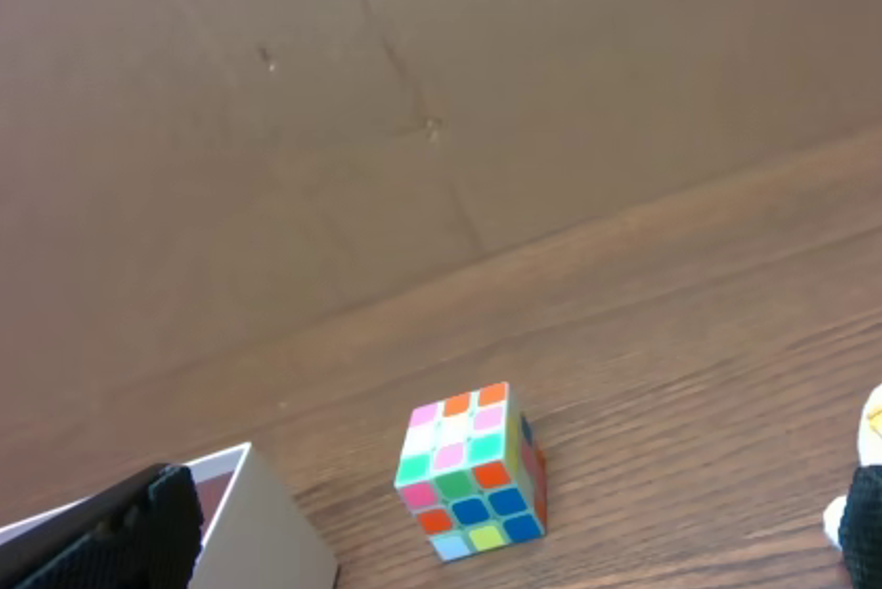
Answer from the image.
The lateral correction needed for the cube is to the left.
The along-axis distance from the fingertips to the cube works out to 173 mm.
